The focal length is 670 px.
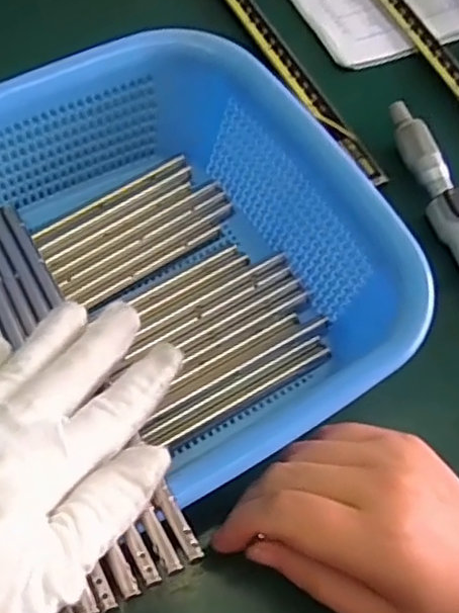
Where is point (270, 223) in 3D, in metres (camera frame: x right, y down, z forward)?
(0.020, -0.041, 0.372)

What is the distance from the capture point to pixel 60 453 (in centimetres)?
21.2

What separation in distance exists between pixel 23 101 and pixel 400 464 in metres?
0.24

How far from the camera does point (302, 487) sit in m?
0.26

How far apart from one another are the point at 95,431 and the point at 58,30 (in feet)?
1.13

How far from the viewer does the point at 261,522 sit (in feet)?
0.84

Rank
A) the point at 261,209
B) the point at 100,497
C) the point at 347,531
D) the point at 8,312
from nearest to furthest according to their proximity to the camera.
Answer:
the point at 100,497 < the point at 347,531 < the point at 8,312 < the point at 261,209

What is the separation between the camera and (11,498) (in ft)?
0.63

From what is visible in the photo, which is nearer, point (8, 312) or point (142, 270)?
point (8, 312)

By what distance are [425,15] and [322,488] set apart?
34.1 centimetres

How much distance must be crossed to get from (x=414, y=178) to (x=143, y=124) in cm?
15.5

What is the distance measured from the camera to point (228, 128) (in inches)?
14.50

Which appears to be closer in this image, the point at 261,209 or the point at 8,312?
the point at 8,312

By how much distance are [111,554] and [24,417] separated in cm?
5.6

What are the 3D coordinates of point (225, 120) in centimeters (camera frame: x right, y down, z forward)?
(-0.4, -9.3, 36.7)

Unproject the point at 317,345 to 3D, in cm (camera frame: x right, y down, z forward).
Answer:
(4.3, 2.2, 34.9)

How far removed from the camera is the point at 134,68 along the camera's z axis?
1.139 feet

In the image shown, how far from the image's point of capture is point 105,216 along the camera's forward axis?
36.8 centimetres

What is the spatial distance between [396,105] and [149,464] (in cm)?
29.2

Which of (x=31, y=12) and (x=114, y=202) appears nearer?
(x=114, y=202)

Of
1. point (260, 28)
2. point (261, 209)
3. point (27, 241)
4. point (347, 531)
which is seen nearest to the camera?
point (347, 531)

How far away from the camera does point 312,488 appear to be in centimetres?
26.0

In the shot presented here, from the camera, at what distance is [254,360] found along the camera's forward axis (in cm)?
33.9
